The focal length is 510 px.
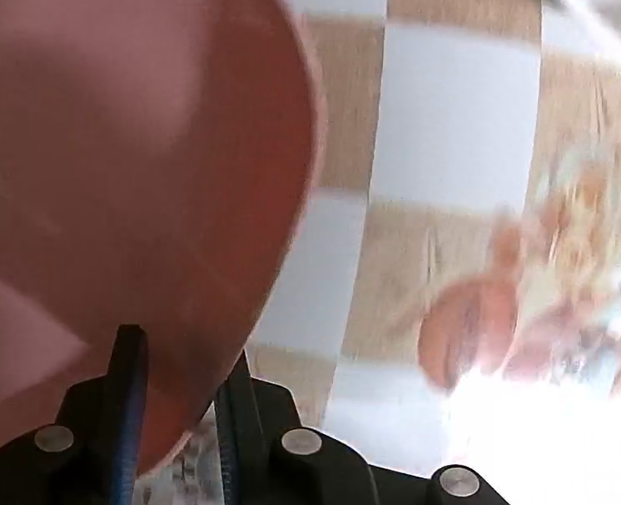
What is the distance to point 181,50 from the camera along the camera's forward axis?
0.333 ft

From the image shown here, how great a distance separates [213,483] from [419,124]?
18.1 cm

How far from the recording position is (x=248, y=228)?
0.107 m

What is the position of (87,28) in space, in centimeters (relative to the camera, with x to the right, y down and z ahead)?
(-4.7, -4.9, 9.8)

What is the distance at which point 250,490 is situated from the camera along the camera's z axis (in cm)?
7.1

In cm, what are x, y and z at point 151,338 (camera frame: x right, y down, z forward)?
(-3.7, 2.1, 11.9)

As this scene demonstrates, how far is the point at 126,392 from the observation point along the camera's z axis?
83 millimetres

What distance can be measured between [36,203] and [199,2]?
0.062 m

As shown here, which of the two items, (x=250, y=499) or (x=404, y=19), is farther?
(x=404, y=19)

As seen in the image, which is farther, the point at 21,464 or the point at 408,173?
the point at 408,173

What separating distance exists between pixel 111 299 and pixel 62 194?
0.093 feet

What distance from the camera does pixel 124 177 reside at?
0.362 feet

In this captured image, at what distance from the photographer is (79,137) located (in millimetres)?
107

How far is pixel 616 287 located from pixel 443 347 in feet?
0.258

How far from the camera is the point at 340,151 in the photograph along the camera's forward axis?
0.607 feet

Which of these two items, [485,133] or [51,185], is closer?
[51,185]

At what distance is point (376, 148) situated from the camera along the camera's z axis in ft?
0.603
